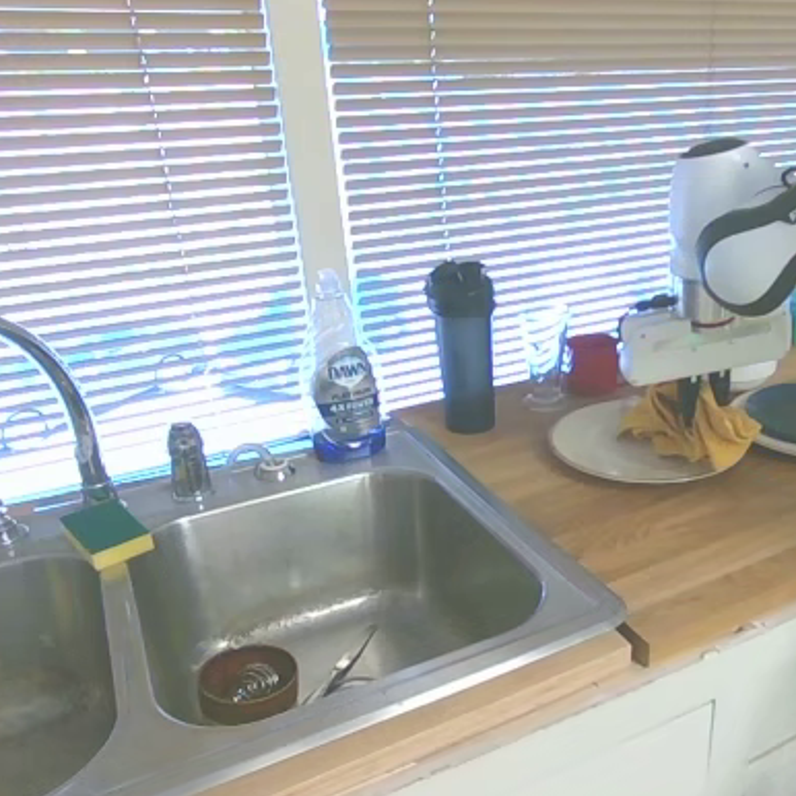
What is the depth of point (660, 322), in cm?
90.5
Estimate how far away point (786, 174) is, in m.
0.80
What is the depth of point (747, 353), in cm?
94.8
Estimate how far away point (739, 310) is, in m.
0.77
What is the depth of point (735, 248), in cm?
73.1
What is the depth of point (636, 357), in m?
0.92
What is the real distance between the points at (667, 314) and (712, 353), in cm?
7.4
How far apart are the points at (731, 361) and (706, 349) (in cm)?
3.8
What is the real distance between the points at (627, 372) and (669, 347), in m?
0.05
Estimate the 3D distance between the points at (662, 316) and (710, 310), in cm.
5.5
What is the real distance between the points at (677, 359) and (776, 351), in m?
0.12
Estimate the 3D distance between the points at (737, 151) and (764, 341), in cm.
23.0
